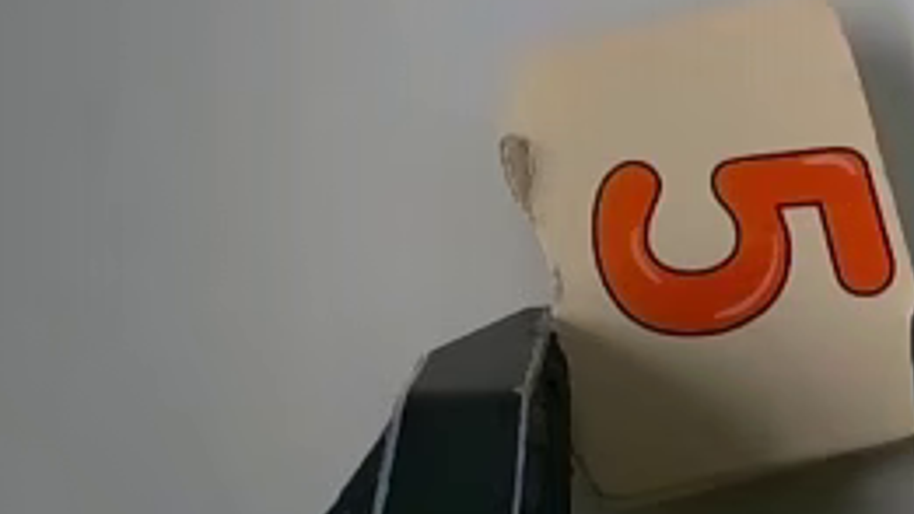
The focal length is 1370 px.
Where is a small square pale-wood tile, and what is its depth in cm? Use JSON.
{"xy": [709, 246], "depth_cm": 10.1}
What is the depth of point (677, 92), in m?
0.106
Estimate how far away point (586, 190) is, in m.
0.104
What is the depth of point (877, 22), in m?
0.115
